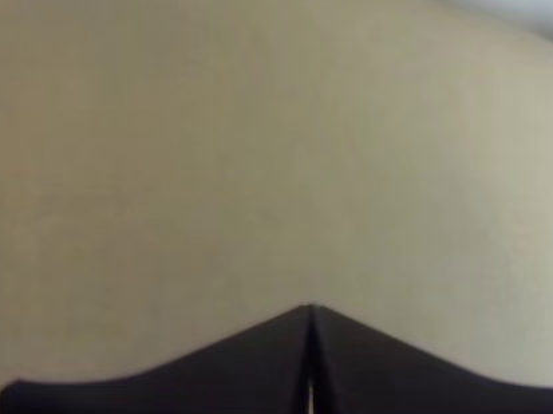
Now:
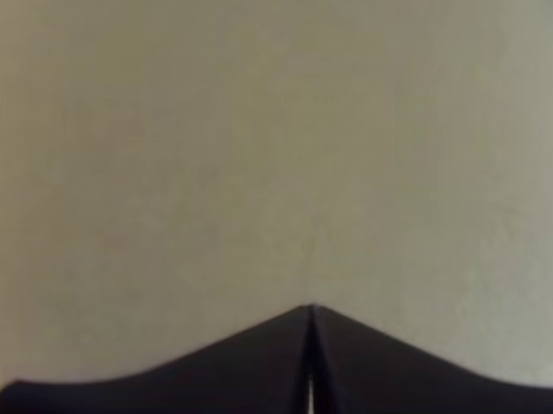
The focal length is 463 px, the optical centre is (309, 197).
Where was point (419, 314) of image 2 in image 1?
[274, 308]
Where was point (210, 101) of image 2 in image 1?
[86, 144]
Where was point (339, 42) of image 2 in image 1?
[200, 79]
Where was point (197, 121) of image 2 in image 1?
[75, 162]
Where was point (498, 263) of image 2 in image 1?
[357, 258]
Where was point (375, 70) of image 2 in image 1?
[232, 100]
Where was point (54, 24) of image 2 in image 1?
out of view
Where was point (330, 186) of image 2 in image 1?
[186, 205]
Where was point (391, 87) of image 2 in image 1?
[247, 113]
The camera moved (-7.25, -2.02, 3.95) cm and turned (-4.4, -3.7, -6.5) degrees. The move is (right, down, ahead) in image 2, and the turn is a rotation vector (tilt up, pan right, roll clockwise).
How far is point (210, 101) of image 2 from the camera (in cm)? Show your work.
In image 1: (86, 144)
Lens distortion: too large to triangulate
Depth by eye ~ 26.2 cm
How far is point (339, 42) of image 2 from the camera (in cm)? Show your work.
In image 1: (200, 79)
Lens distortion: too large to triangulate
Depth by eye ~ 31.0 cm
